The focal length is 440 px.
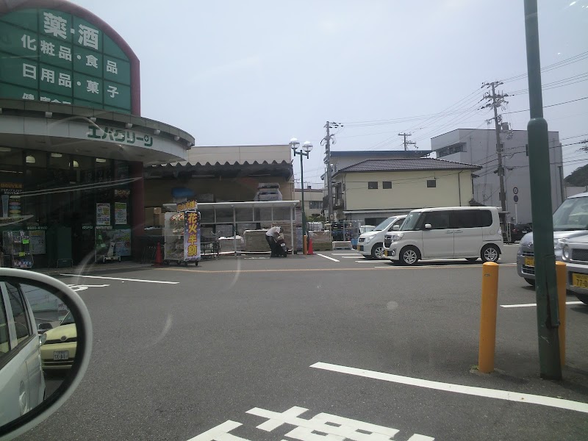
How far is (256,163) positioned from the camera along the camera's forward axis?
2583cm

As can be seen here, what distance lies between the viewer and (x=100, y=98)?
16.6m

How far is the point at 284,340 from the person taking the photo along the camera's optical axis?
5.77 meters

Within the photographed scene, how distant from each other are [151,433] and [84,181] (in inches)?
612

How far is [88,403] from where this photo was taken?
391 centimetres

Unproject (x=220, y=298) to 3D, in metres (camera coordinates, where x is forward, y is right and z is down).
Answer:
(8.98, -1.49, 1.57)

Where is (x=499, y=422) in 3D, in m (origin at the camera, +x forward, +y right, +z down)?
(3.46, 1.60, 1.57)

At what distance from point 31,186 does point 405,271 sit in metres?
12.7

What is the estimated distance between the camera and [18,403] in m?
2.14

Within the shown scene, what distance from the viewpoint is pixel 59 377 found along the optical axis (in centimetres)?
247

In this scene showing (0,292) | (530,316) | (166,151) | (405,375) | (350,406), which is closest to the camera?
(0,292)

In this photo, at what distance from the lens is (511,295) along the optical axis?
877 centimetres

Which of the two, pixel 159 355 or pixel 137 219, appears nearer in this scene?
pixel 159 355

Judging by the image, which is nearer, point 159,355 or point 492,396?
point 492,396

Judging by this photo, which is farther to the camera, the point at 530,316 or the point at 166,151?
the point at 166,151

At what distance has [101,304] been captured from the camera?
27.8ft

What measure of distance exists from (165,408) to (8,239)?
12.9m

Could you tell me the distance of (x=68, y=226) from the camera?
16375mm

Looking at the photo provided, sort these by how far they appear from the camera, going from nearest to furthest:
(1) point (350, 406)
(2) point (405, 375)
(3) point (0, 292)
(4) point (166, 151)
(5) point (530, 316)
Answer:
(3) point (0, 292)
(1) point (350, 406)
(2) point (405, 375)
(5) point (530, 316)
(4) point (166, 151)

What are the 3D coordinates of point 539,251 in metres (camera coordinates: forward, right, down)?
(4.44, 2.46, 0.31)

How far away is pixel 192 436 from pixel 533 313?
6.15 m

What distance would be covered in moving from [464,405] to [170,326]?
14.4 feet

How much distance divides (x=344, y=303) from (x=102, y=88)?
44.1 feet
